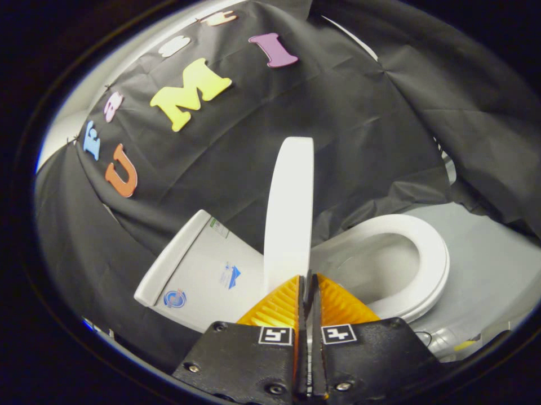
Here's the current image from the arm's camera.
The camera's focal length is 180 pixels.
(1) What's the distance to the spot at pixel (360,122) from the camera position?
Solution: Around 0.770 metres.
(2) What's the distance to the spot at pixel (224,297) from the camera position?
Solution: Around 0.373 metres.
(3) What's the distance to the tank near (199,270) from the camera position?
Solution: Around 0.382 metres.
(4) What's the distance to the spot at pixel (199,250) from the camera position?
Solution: Around 0.423 metres.
